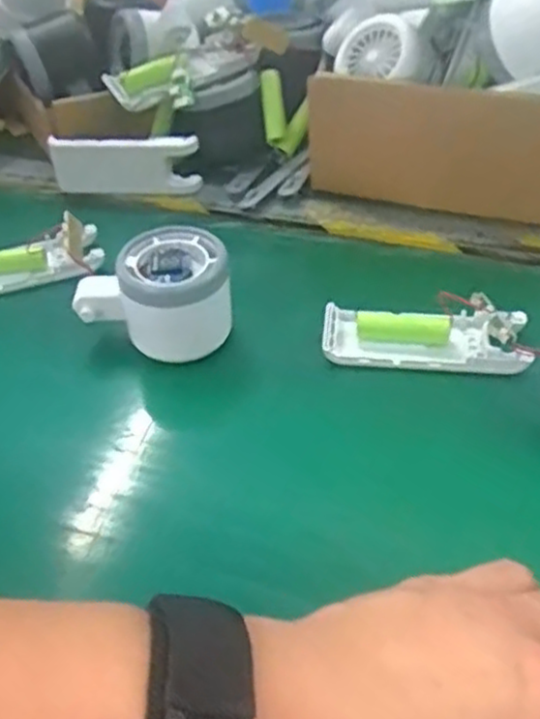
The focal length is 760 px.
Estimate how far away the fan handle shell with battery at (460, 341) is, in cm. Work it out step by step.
Endpoints: (321, 344), (535, 356)
Physical span ~ 11.2 cm
Span in the image = sqrt((535 - 321)**2 + (356 - 344)**2) = 214 px
Depth = focal length * physical span / span in the image = 760 * 11.2 / 214 = 39.8 cm
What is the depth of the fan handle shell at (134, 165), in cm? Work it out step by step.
Endpoints: (48, 149), (198, 149)
Physical span ~ 10.3 cm
Span in the image = 198 - 48 = 150 px
Depth = focal length * physical span / span in the image = 760 * 10.3 / 150 = 52.2 cm
